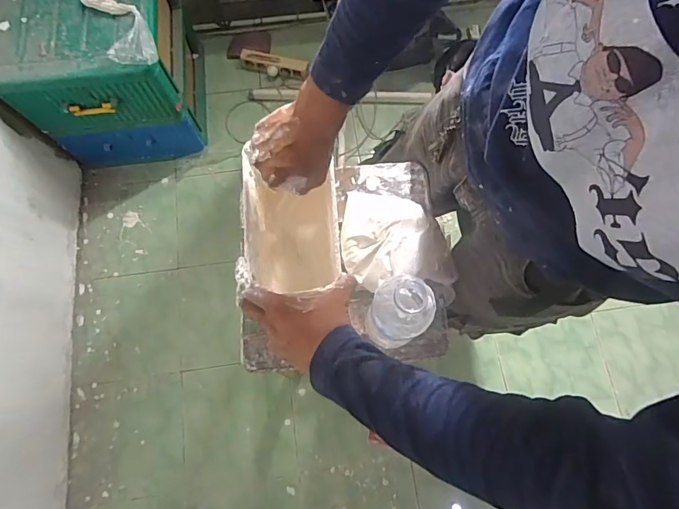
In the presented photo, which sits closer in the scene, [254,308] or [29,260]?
[254,308]

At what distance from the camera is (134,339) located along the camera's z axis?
4.303 feet

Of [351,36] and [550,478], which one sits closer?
[550,478]

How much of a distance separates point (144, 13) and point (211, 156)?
1.657 ft

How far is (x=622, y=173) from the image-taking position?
27.6cm

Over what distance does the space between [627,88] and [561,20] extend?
6.3 cm

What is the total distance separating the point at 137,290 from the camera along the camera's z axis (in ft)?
4.39

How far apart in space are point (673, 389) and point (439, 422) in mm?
1248

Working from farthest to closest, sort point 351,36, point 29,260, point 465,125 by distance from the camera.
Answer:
point 29,260 → point 465,125 → point 351,36

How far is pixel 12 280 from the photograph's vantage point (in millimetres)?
1096

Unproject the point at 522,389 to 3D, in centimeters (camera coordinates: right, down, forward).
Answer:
(51.2, 37.6, 128.6)

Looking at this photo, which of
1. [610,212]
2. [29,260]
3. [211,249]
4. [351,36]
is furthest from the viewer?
[211,249]

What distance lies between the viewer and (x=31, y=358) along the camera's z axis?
1.17 metres

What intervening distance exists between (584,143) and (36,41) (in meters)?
1.19

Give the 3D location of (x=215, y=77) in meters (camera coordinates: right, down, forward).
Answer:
(-0.428, -0.612, 1.497)

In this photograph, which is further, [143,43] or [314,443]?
[314,443]

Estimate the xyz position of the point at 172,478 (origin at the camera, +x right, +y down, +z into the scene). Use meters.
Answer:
(-0.443, 0.587, 1.230)

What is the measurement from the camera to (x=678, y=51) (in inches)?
8.18

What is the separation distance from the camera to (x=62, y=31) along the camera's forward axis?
1.01m

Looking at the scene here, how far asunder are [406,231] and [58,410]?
1.14m

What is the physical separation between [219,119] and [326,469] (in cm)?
112.7

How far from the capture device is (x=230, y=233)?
1.39 meters

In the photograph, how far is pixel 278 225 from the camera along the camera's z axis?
0.65m
